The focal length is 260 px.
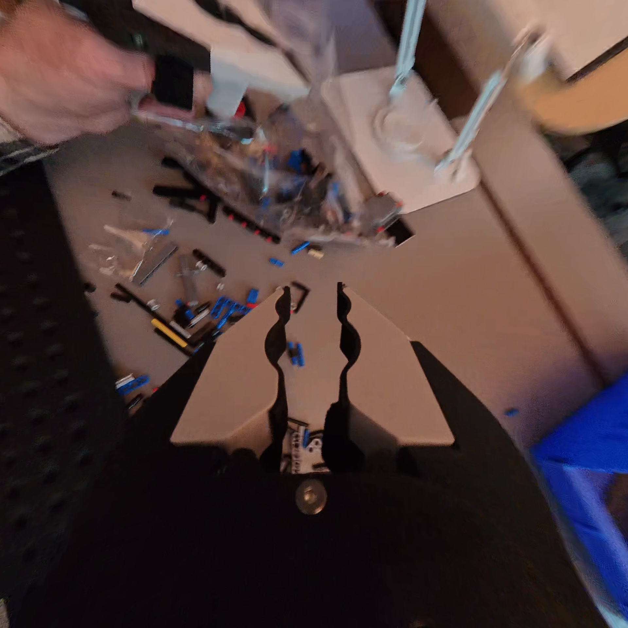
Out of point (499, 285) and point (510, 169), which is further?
point (510, 169)

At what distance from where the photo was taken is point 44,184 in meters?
0.252

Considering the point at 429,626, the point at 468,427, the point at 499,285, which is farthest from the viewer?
the point at 499,285

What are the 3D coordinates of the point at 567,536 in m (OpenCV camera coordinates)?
(0.270, 0.237, 0.281)

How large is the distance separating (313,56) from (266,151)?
7.8 cm

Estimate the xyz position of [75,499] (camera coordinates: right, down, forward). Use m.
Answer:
(-0.175, 0.136, 0.194)

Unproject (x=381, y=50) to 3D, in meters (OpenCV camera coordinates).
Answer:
(0.106, -0.414, 0.414)

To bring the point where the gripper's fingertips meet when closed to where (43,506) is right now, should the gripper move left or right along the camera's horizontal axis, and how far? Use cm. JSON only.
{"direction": "left", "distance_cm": 19.5}

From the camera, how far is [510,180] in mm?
402

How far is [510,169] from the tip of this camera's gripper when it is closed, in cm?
44.6

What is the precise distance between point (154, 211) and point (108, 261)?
0.069 m

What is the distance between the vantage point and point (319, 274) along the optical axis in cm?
30.1

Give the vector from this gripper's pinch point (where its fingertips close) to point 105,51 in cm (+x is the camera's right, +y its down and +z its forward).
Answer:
(-12.6, -14.3, 0.6)

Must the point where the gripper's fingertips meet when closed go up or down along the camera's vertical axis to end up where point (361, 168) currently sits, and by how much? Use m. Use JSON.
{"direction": "up", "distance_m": 0.179}

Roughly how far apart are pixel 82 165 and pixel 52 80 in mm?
127

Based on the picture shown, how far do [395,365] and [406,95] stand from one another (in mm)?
472

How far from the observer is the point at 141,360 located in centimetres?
24.4

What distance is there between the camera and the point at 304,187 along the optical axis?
0.257 m

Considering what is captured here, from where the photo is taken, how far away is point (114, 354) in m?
0.241

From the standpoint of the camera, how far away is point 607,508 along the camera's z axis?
296 millimetres

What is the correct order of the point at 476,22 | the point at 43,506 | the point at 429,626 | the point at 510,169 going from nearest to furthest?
1. the point at 429,626
2. the point at 43,506
3. the point at 476,22
4. the point at 510,169

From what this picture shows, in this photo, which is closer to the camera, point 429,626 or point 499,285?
point 429,626

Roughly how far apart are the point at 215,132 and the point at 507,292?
14.90 inches

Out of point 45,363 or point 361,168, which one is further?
point 361,168

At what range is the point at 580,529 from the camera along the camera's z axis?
0.258m

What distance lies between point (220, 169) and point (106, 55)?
8.5 cm

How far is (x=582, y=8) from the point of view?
17.5 centimetres
